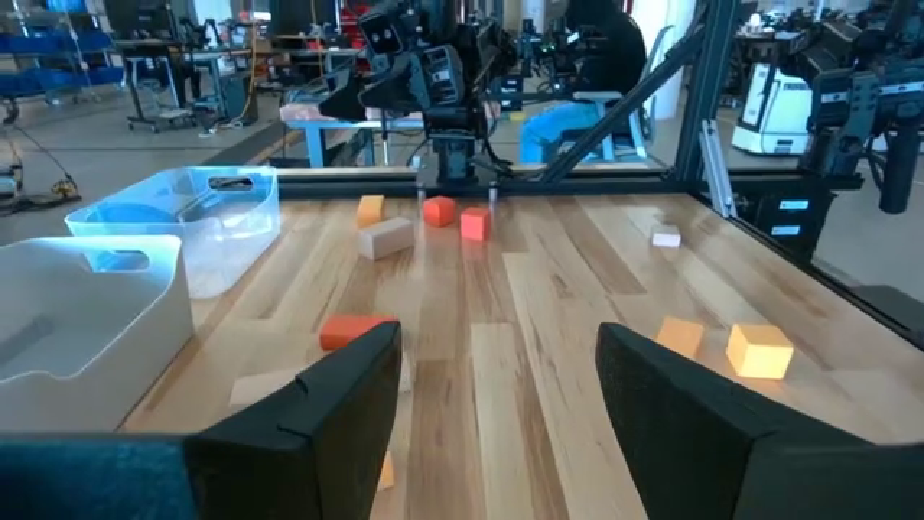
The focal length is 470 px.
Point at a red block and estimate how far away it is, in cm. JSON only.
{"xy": [477, 215], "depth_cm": 55.4}
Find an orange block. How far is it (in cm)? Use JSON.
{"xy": [344, 327], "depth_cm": 37.5}
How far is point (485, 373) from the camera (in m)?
0.34
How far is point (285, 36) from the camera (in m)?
3.58
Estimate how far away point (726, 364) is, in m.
0.35
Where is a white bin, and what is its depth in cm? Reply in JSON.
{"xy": [94, 302], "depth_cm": 39.0}
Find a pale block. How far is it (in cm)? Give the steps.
Position in the image: (386, 237)
Endpoints: (358, 248), (413, 228)
Size in the image = sqrt((413 - 358)^2 + (248 - 228)^2) = 59 px
Actual size ≈ 6.7 cm
Depth = focal length * actual size / size in the image = 470 * 6.7 / 59 = 53.4 cm
